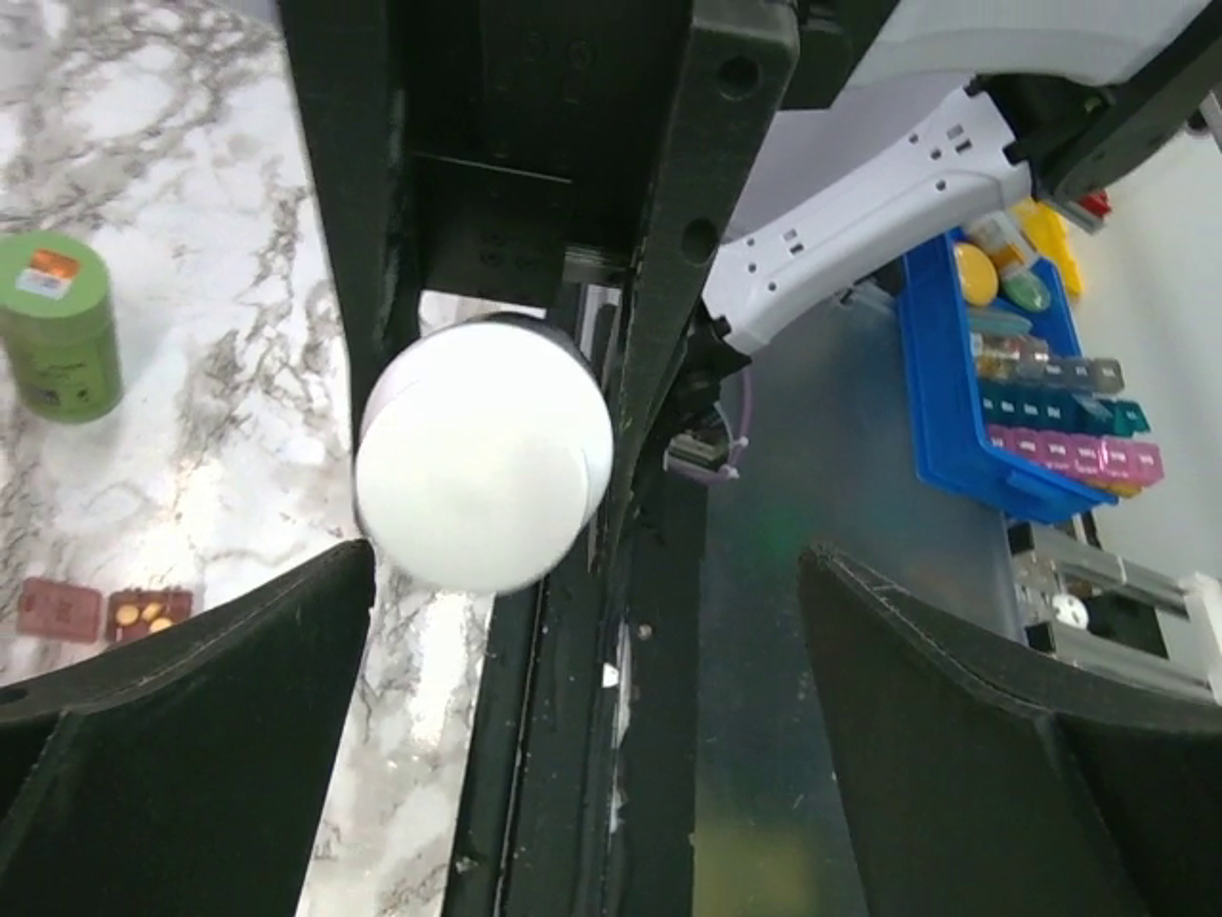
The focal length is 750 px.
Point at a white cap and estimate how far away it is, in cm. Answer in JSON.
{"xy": [485, 430], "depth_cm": 12.2}
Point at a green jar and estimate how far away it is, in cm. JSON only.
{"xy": [58, 316], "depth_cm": 34.2}
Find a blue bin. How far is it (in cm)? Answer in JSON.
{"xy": [957, 457], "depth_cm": 71.7}
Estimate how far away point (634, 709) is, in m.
0.510
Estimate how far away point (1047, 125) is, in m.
0.394
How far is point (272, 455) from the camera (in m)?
0.469
